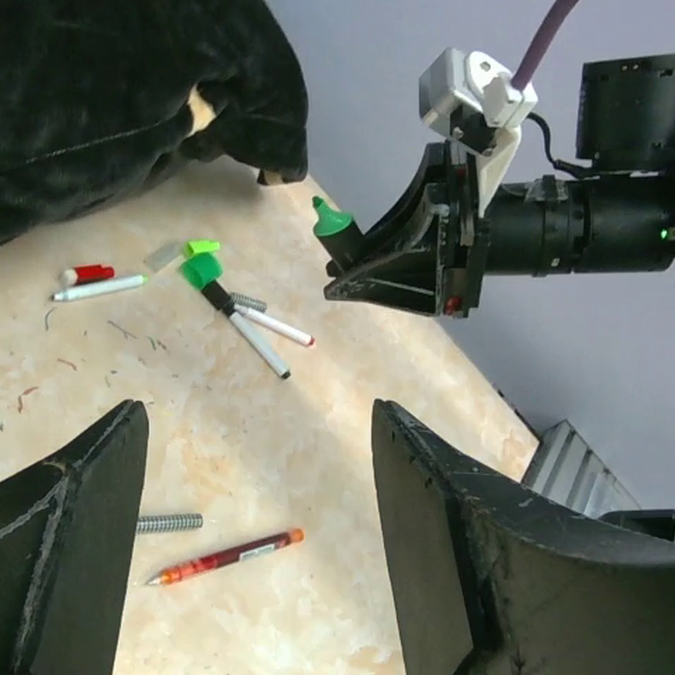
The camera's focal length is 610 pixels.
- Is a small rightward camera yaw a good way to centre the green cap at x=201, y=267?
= no
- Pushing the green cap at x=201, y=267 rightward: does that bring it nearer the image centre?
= yes
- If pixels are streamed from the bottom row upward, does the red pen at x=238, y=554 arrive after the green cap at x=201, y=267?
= no
